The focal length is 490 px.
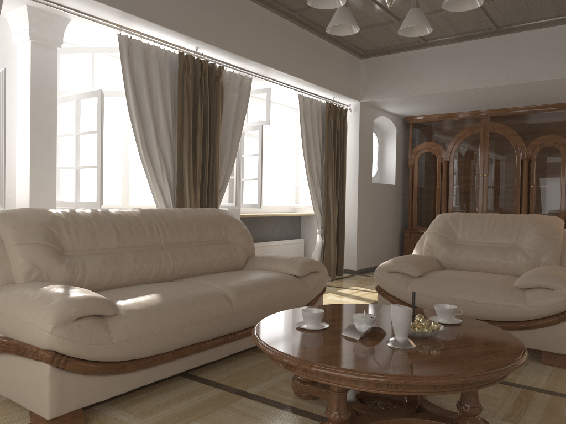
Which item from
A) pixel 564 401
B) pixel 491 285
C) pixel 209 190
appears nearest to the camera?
pixel 564 401

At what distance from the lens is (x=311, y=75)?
551 cm

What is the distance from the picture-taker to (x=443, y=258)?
3.82 m

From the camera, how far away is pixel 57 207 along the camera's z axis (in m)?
4.20

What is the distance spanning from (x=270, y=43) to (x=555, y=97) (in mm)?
3660

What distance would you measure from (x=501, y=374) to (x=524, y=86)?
15.4 ft

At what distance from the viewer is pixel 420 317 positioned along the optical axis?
2.16m

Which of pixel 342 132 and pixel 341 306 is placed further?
pixel 342 132

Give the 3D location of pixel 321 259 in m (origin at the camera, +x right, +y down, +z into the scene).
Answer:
(0.49, 0.59, 6.15)

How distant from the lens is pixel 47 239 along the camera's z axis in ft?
8.16

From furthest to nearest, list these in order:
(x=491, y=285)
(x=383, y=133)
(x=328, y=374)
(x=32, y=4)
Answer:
(x=383, y=133), (x=32, y=4), (x=491, y=285), (x=328, y=374)

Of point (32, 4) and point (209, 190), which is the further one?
point (209, 190)

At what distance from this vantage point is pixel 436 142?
7.34 metres

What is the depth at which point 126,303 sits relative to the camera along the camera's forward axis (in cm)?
230

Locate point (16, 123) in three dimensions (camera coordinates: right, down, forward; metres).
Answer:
(-1.98, -0.66, 3.64)

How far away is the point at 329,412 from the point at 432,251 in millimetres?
2321

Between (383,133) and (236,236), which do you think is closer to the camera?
(236,236)

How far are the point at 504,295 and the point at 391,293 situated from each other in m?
0.76

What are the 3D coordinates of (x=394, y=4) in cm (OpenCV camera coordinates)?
(108, -202, 477)

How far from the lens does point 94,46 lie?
14.2ft

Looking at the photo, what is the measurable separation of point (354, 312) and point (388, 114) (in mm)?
5222

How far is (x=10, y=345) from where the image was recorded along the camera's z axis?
206 cm

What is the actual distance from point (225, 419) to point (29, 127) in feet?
8.51
